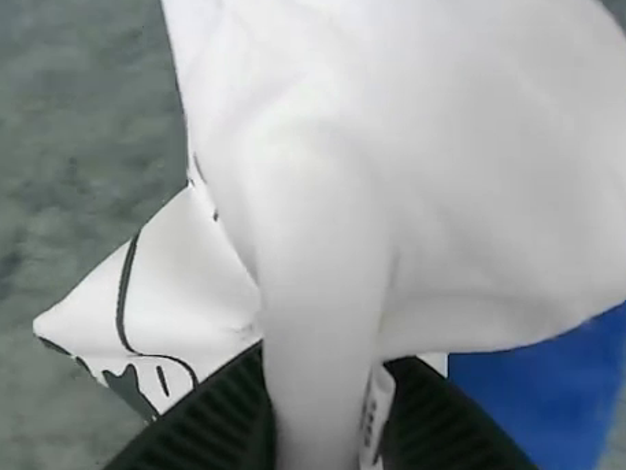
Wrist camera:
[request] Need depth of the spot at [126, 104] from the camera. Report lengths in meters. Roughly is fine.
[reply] 0.26 m
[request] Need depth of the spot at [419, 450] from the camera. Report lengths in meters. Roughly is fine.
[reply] 0.10 m
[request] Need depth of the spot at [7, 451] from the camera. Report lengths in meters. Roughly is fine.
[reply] 0.26 m
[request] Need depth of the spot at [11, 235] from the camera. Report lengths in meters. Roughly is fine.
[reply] 0.26 m
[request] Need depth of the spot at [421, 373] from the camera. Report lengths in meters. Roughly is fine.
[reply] 0.12 m
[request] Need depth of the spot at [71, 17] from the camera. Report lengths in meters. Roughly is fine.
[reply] 0.26 m
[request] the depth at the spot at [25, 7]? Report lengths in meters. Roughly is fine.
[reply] 0.26 m
